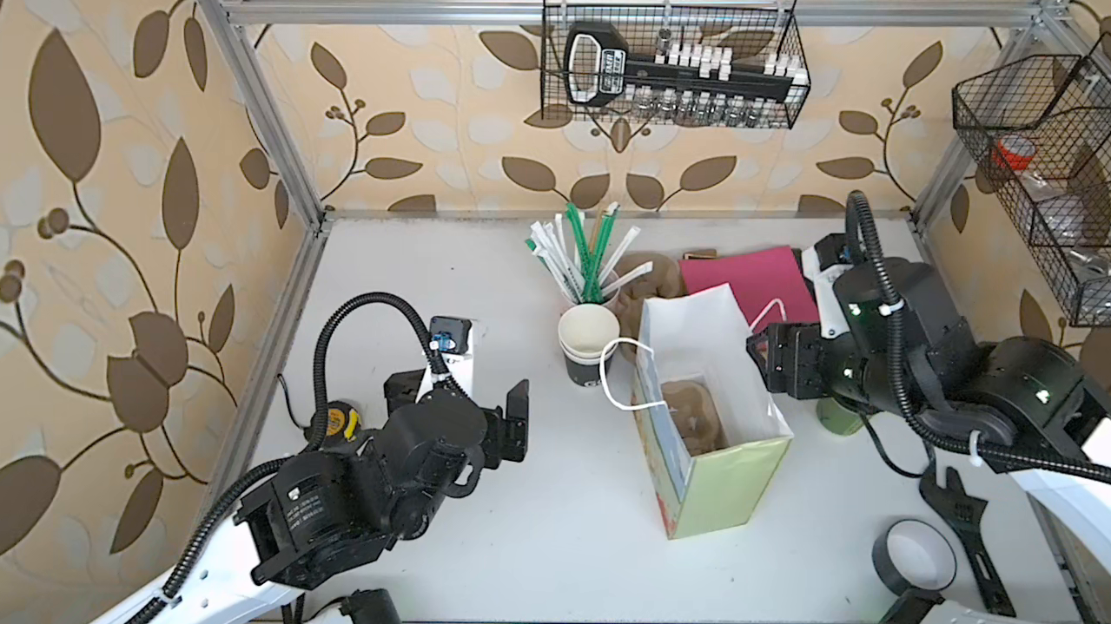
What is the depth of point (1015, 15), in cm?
92.1
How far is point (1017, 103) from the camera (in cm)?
98.1
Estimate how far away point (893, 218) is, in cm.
123.8
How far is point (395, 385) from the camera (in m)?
0.61
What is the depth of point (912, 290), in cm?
43.7
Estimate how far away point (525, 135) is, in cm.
110.9
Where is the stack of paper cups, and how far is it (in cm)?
(585, 330), 91.7 cm
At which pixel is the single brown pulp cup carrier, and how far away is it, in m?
(690, 403), 0.955 m
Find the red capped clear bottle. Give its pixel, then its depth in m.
(1010, 151), 0.882 m
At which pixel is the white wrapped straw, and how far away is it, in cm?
(550, 243), 94.3 cm
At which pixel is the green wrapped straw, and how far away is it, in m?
(592, 252), 0.975 m
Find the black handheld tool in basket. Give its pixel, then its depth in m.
(598, 67), 0.853 m
